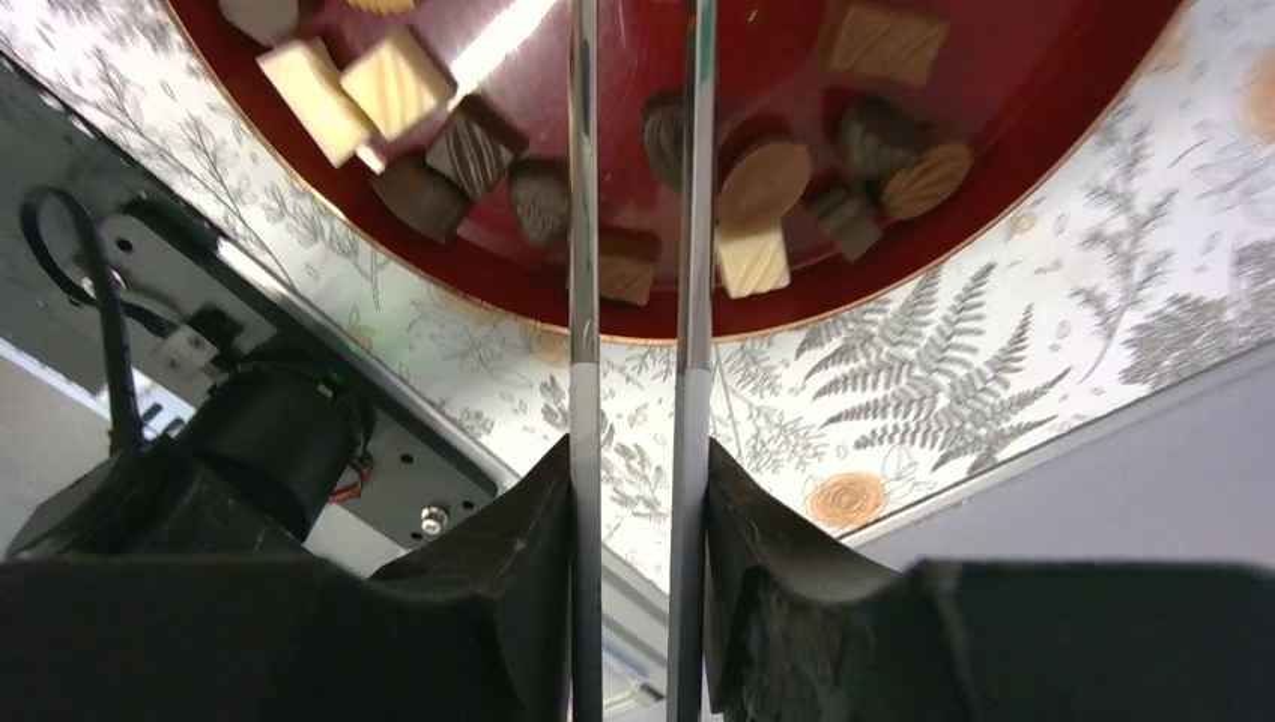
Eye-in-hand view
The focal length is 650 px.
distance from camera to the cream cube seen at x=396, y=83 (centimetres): 20.5
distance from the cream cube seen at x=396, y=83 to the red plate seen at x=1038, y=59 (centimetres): 21.0
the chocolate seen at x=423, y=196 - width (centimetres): 2.9
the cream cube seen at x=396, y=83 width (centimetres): 2.7
